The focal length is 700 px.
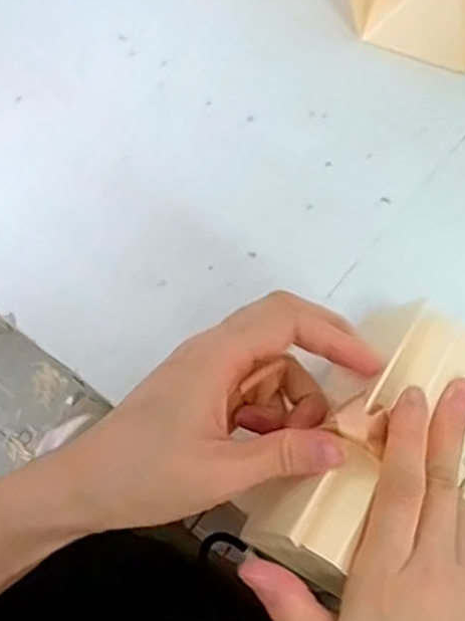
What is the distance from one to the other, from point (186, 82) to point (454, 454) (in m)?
0.276

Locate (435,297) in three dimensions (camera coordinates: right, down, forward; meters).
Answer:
(0.115, -0.006, 0.405)

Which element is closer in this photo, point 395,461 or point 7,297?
point 395,461

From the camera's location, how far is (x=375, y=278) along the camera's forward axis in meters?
0.404

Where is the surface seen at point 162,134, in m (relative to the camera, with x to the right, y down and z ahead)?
(-0.043, -0.105, 0.429)

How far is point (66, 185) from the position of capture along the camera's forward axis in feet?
1.361

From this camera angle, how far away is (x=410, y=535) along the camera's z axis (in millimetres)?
275

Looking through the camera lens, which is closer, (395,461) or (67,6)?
(395,461)

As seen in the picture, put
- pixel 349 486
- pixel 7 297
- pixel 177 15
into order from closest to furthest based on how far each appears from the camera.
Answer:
pixel 349 486, pixel 7 297, pixel 177 15

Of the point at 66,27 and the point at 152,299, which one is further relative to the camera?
the point at 66,27

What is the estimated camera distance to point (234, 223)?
1.344 feet

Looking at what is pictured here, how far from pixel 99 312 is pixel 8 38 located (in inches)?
7.69

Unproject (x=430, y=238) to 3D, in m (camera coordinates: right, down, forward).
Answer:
(0.115, -0.041, 0.419)

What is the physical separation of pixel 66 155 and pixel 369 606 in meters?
0.300

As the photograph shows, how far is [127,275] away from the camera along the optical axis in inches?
15.40

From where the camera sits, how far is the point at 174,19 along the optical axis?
1.523 ft

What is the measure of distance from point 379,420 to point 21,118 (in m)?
0.282

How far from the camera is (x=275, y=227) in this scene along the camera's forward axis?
41.1 centimetres

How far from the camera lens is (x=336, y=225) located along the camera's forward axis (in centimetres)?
41.5

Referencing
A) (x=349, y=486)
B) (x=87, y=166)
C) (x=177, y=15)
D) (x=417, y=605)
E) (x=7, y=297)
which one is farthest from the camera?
(x=177, y=15)

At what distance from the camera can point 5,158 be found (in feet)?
1.374

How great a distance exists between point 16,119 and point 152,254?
0.405ft

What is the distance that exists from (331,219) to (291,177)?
0.118 feet
